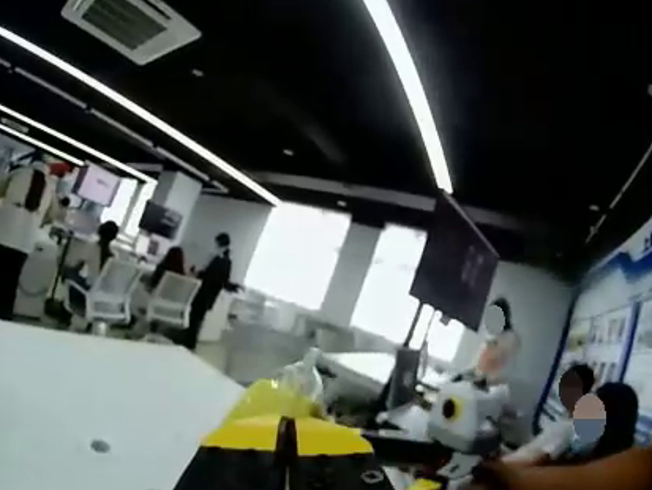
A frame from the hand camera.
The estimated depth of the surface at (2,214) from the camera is 1.53 m.
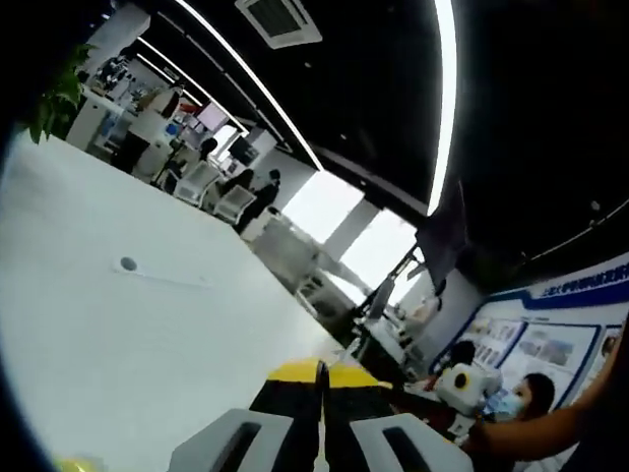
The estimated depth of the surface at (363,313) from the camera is 0.98 m.
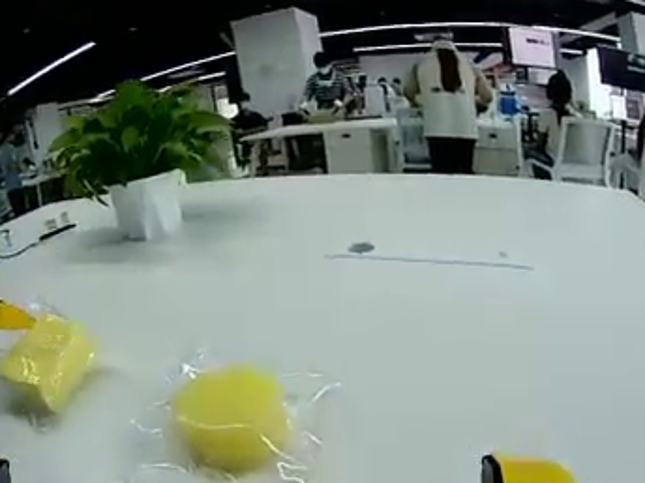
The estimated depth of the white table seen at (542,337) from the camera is 0.34 m.
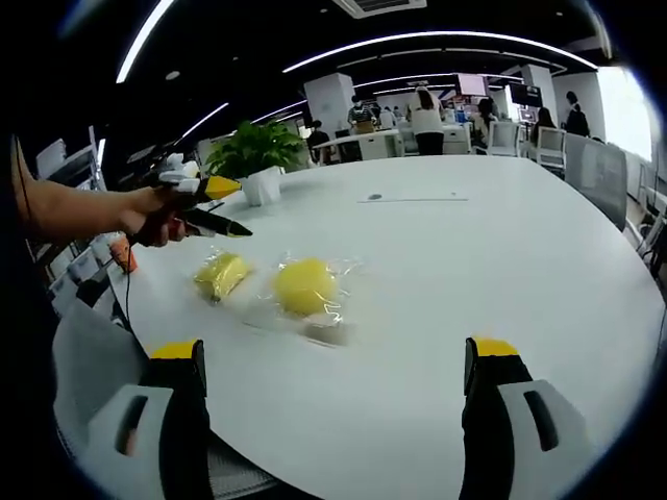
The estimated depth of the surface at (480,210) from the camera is 0.39 m.
